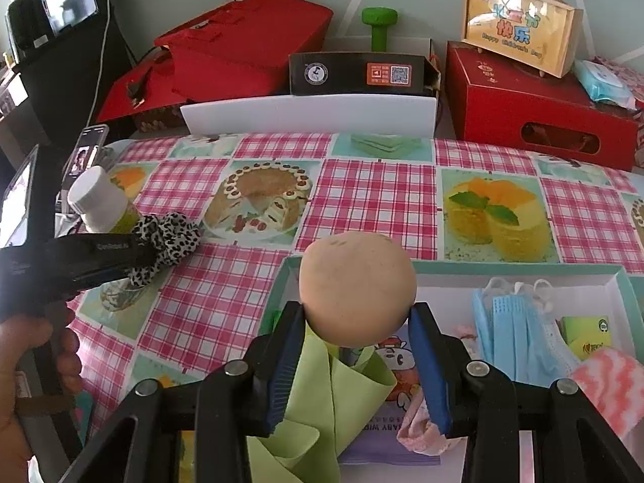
Seen from the camera, which is farther off, the green dumbbell or the green cloth? Use a full sentence.
When the green dumbbell and the green cloth are compared by camera distance, the farther is the green dumbbell.
Which one is deeper in the image, the scrunchie or the white board? Use a full sentence.
For the white board versus the scrunchie, the deeper object is the white board.
Measure how far the green cloth @ (312, 417) and the green packet @ (587, 334) are from each other. Use a full sentence.
From the green cloth to the green packet it is 192 mm.
Which of the black box and the green packet is at the greater distance from the camera? Use a full sentence.
In this photo, of the black box and the green packet, the more distant one is the black box.
Tell me how wide the round tan soft ball is. Use a full sentence.
In reality, the round tan soft ball is 46 mm wide.
